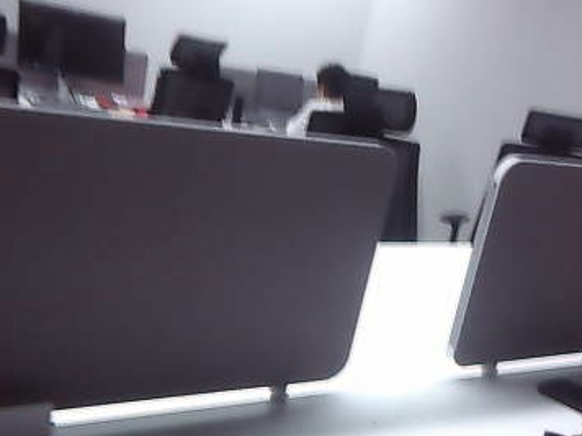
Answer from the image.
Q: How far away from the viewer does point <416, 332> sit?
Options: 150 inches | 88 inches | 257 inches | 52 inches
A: 52 inches
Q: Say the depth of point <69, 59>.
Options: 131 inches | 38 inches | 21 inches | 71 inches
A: 131 inches
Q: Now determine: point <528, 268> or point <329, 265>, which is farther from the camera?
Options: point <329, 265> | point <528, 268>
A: point <528, 268>
